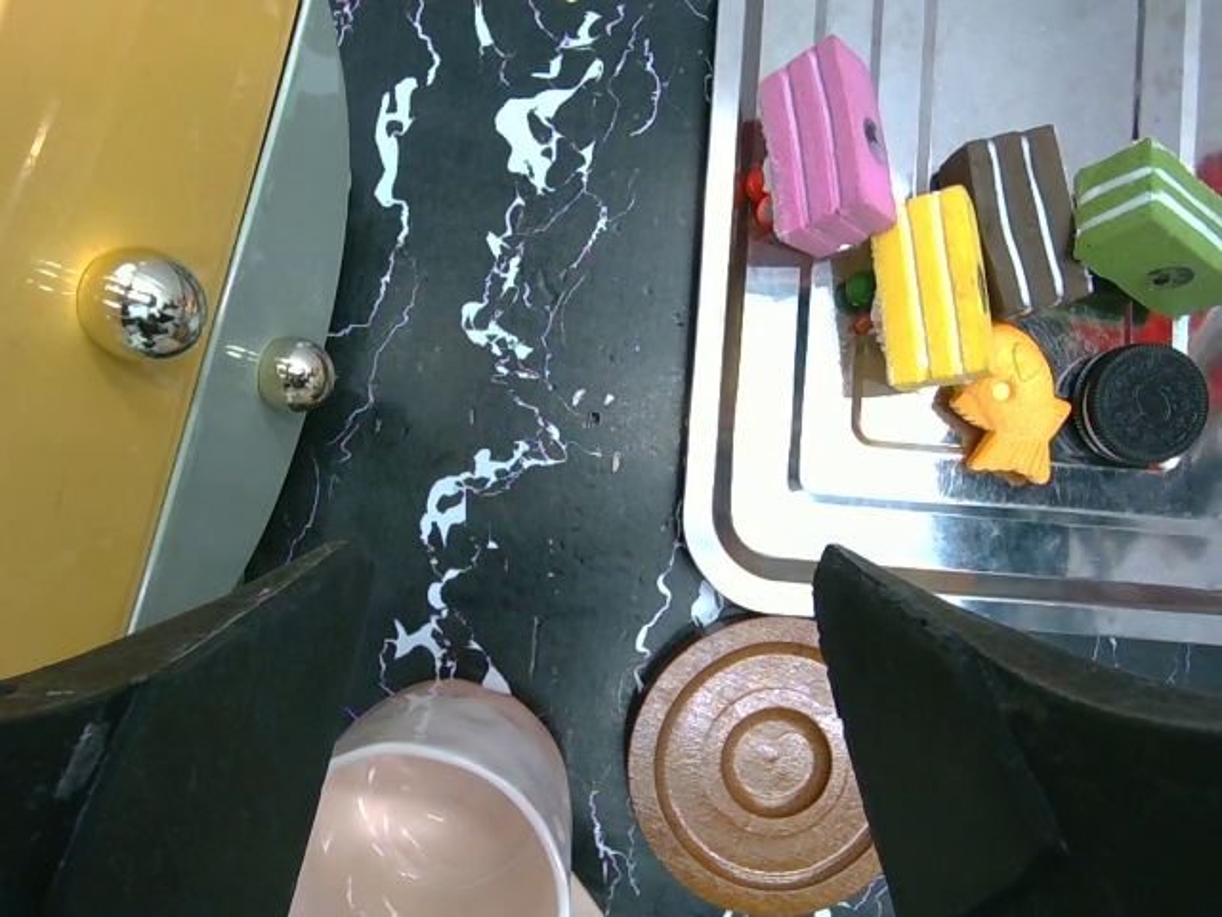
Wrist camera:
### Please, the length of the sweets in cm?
Around 6.6 cm, longest side.

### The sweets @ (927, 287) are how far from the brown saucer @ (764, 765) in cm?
Close to 18.0 cm.

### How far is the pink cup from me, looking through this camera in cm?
It's 27.2 cm away.

